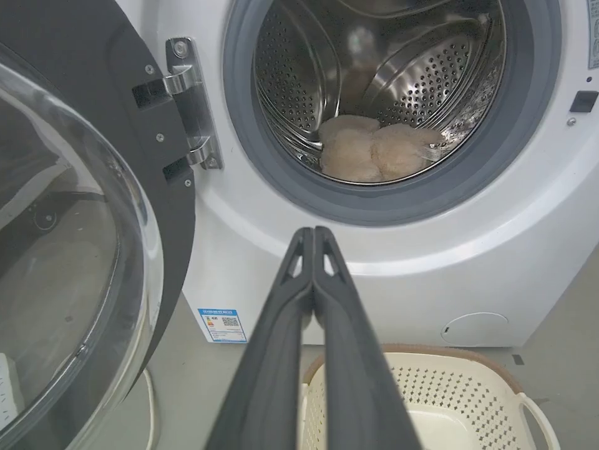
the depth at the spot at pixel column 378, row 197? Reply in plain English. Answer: From the lens, the spot at pixel column 378, row 197 is about 43.4 centimetres away.
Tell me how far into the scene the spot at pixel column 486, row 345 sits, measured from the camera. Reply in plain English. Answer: The estimated depth of the spot at pixel column 486, row 345 from the camera is 54.5 centimetres.
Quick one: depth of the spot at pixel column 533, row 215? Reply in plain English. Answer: From the lens, the spot at pixel column 533, row 215 is about 35.7 centimetres away.
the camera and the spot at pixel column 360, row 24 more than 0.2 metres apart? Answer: yes
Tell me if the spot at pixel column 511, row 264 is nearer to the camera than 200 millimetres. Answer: no
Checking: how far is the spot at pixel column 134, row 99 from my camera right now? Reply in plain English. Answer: Seen from the camera, the spot at pixel column 134, row 99 lies at a depth of 25.6 centimetres.
